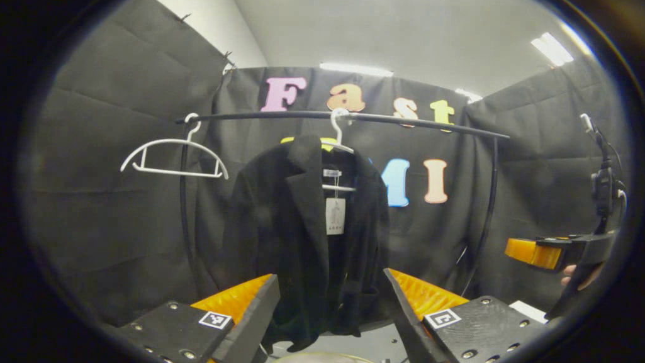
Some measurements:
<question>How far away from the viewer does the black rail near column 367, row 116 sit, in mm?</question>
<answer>About 416 mm from the camera.</answer>
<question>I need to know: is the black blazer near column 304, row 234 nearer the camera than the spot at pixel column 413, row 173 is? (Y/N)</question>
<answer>Y.</answer>
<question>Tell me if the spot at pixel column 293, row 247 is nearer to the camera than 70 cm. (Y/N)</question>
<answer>Y.</answer>
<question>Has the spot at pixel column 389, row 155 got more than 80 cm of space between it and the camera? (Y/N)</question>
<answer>Y.</answer>
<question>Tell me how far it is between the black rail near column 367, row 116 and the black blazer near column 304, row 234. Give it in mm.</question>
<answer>309 mm</answer>
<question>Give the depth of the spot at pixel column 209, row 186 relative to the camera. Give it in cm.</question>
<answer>That's 105.9 cm.</answer>
